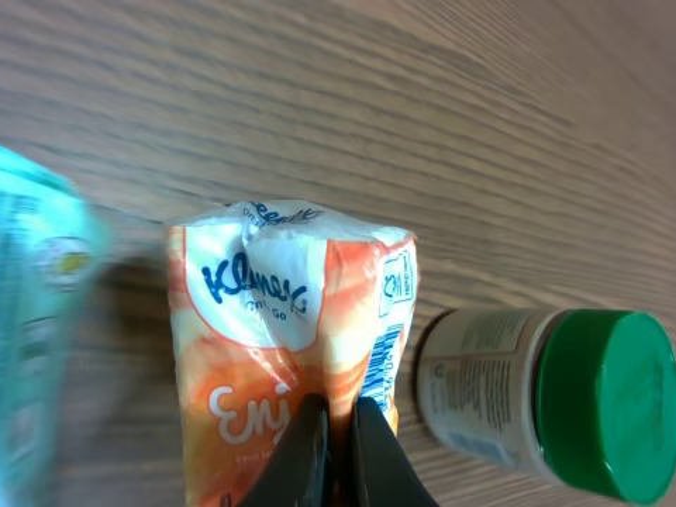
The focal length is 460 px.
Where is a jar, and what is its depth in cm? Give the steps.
Location: (548, 385)
Edges: (542, 476), (557, 310)
Apparent size = √((557 − 542)² + (476 − 310)²) = 167 px
Actual size ≈ 5.9 cm
Depth = focal length × actual size / apparent size = 460 × 5.9 / 167 = 16.3 cm
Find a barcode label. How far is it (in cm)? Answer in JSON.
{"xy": [382, 365], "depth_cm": 9.7}
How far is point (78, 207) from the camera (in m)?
0.108
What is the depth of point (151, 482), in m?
0.141
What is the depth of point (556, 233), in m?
0.292
